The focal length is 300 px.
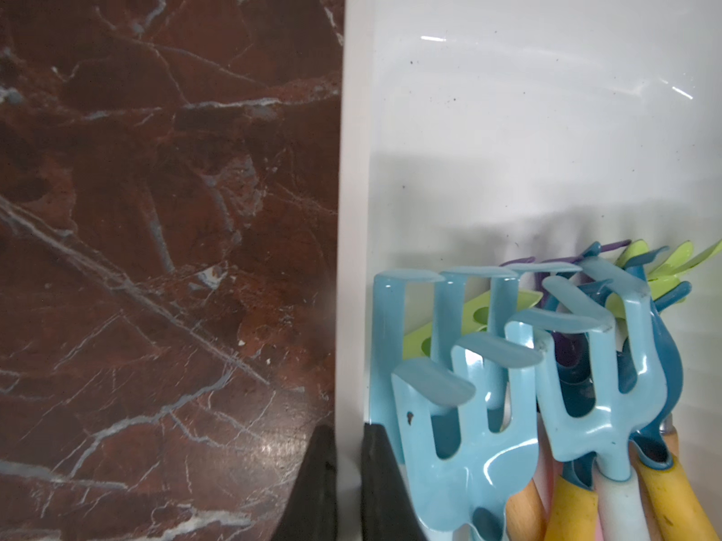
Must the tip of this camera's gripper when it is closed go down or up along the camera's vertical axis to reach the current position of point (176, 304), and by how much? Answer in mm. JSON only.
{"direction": "up", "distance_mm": 35}

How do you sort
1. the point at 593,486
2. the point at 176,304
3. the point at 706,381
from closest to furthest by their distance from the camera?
the point at 176,304, the point at 593,486, the point at 706,381

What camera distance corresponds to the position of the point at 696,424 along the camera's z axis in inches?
7.61

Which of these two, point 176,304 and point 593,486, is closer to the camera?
point 176,304

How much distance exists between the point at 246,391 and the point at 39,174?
125mm

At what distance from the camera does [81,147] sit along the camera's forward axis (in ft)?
0.410

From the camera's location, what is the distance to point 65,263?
4.96 inches

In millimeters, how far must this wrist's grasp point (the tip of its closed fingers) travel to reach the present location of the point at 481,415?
62

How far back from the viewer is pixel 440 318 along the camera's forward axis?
0.126 metres

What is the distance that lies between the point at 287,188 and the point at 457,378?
0.360 ft

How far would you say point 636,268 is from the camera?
17.2 centimetres

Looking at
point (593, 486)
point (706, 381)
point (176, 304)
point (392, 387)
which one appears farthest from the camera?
point (706, 381)

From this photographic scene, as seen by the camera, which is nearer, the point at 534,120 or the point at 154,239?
the point at 154,239

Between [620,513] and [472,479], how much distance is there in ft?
0.325

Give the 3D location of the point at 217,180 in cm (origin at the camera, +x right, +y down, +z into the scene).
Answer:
(-6.7, -3.9, 13.9)

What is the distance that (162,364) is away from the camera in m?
0.137

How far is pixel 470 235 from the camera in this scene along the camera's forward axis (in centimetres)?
16.0

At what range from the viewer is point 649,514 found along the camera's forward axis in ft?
0.551

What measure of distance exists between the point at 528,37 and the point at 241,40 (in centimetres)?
14.1

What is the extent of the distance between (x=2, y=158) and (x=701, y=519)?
363mm

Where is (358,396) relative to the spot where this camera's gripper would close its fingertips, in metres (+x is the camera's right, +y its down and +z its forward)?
(0.003, -0.017, -0.011)

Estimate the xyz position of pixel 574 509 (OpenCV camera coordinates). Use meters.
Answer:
(0.104, 0.110, 0.153)

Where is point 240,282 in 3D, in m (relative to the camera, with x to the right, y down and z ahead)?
(-0.058, 0.006, 0.144)

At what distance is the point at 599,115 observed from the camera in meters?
0.171

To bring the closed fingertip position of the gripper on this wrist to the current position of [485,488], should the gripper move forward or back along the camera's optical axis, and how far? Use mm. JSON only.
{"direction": "forward", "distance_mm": 36}

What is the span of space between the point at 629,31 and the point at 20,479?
14.05 inches

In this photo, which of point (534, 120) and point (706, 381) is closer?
point (534, 120)
